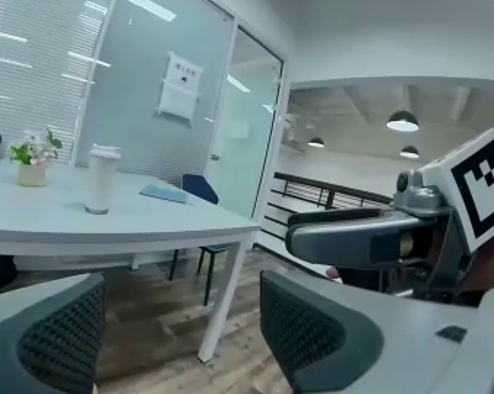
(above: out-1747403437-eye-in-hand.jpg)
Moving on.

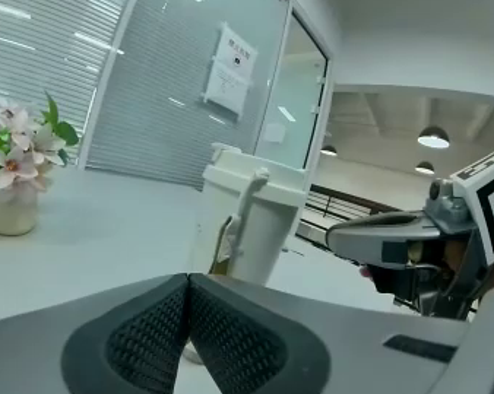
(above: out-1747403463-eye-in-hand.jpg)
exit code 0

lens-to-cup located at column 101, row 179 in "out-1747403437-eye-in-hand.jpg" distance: 51.6 cm
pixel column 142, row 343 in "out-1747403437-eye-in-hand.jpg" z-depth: 95.5 cm
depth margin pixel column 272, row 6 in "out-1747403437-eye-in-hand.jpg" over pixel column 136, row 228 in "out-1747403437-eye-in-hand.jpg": 161.7 cm
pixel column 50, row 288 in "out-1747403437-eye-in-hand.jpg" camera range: 5.3 cm
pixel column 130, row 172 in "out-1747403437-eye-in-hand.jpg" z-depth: 143.7 cm
